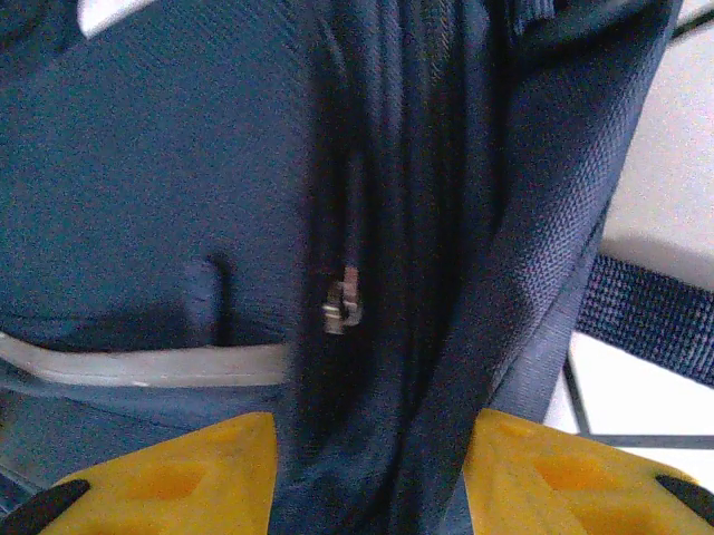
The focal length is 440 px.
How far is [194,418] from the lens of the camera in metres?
0.144

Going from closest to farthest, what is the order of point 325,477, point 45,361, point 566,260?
point 566,260, point 325,477, point 45,361

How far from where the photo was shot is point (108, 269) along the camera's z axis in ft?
0.535

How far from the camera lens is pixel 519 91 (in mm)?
103

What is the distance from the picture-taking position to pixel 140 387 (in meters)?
0.144

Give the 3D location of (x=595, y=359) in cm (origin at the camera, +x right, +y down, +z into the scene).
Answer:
(6.9, 2.5, 12.6)

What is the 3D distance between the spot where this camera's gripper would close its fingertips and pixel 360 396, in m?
0.020

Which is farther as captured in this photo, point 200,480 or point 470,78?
point 470,78

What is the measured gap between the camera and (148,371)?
14.3 cm

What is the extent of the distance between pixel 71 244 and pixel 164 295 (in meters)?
0.053

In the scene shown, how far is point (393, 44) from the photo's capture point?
0.332 feet

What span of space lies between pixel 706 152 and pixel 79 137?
0.200 metres

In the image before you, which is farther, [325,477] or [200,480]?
[325,477]

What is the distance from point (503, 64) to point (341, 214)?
5.2 centimetres

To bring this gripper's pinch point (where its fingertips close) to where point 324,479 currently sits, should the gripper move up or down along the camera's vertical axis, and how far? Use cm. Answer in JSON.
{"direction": "down", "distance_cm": 2.2}

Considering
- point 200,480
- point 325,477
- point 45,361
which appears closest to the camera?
point 200,480

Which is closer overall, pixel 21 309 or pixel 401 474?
pixel 401 474

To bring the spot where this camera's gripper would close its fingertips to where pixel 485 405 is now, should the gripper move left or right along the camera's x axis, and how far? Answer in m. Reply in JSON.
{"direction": "right", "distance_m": 0.025}

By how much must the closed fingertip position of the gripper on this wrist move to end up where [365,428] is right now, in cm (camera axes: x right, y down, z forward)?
(0.0, 0.6, 1.9)

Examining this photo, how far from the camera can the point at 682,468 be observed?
11.5cm

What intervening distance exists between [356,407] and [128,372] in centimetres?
8.2

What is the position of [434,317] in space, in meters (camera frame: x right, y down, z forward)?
(0.019, 0.011, 0.109)

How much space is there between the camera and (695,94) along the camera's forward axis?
0.344 ft

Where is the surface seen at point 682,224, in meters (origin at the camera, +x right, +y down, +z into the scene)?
(0.081, -0.012, 0.109)

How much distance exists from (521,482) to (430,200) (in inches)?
2.51

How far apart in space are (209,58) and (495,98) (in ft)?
0.285

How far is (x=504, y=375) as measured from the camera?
0.310ft
